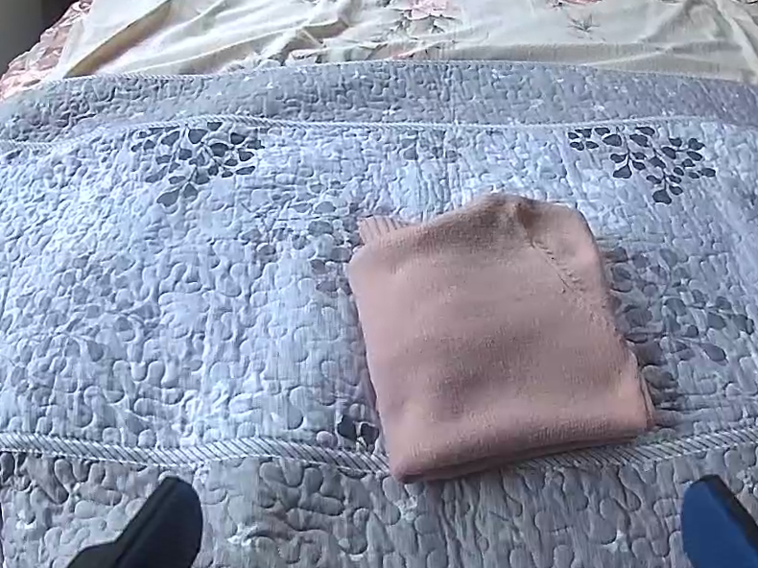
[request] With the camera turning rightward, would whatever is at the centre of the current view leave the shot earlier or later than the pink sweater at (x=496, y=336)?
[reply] earlier
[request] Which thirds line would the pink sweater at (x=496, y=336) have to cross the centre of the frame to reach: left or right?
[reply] left
